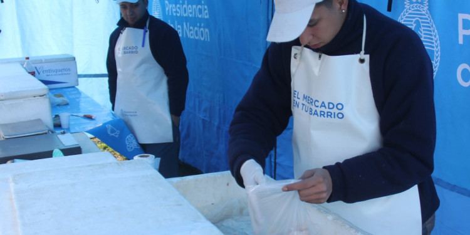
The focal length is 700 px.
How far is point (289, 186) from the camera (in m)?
2.136
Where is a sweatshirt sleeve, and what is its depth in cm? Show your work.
Location: (395, 126)
Edge pixels: (371, 198), (420, 40)
Apparent span = √((420 − 371)² + (198 − 40)²) = 165 px
Real span ≈ 49.3 cm
Distance = focal length × real span ÷ apparent span = 700 × 49.3 ÷ 165 = 209.2 cm
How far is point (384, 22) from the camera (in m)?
2.150
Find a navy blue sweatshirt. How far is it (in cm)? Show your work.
Location: (161, 55)
Edge pixels: (121, 19), (185, 101)
Apparent span = √((185 − 121)² + (101 − 19)²) = 104 px
Real span ≈ 51.8 cm
Distance = focal length × real span ÷ apparent span = 700 × 51.8 ÷ 104 = 348.7 cm
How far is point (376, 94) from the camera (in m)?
2.138
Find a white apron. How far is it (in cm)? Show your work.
Location: (141, 89)
Edge pixels: (128, 28), (154, 142)
Apparent span = √((154 − 128)² + (142 − 28)²) = 117 px
Real span ≈ 58.8 cm
Distance = focal length × real span ÷ apparent span = 700 × 58.8 ÷ 117 = 351.8 cm
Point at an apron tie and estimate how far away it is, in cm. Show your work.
Location: (363, 44)
Edge pixels: (361, 63), (365, 15)
Apparent span = √((365 − 361)² + (63 − 15)²) = 48 px
Real span ≈ 14.8 cm
Distance = focal length × real span ÷ apparent span = 700 × 14.8 ÷ 48 = 215.8 cm
